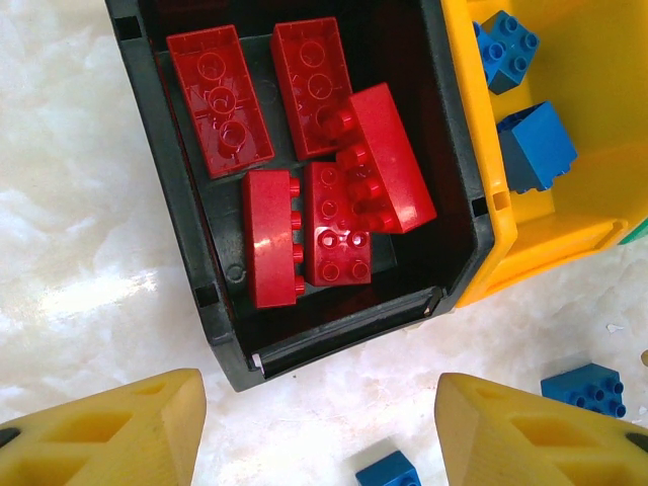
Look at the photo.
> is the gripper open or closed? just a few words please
it's open
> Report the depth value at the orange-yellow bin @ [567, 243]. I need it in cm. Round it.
~22 centimetres
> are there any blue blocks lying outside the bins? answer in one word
yes
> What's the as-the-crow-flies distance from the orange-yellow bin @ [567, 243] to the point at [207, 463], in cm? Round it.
~23 centimetres
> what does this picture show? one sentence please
a gripper with yellow fingers is over a pale surface with a black bin of red toy bricks, a yellow bin holding blue bricks, and a couple of loose blue bricks nearby.
